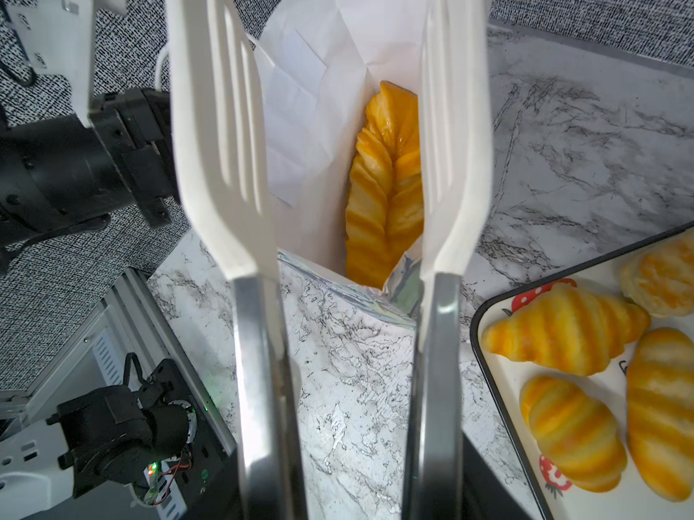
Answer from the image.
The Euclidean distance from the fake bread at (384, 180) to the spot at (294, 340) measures 24.8cm.
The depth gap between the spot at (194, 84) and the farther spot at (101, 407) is 27.1cm.
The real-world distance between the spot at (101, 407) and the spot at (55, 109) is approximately 37.5cm.
